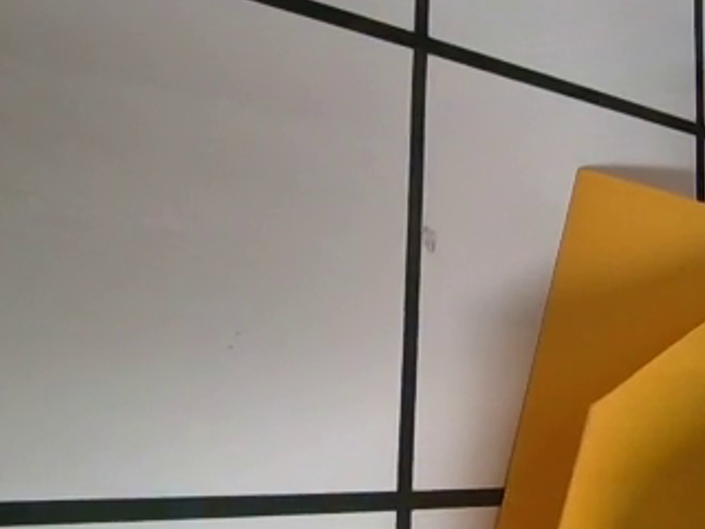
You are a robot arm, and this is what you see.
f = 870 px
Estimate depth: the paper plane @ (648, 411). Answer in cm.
It's about 18.2 centimeters away.
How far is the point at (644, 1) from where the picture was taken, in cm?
It's 24.0 centimeters away.
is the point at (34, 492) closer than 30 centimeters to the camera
Yes.
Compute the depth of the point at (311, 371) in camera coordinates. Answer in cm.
Around 17.2 centimeters.
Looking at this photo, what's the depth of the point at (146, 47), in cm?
Roughly 16.1 centimeters from the viewpoint.
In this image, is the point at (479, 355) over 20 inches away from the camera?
No.
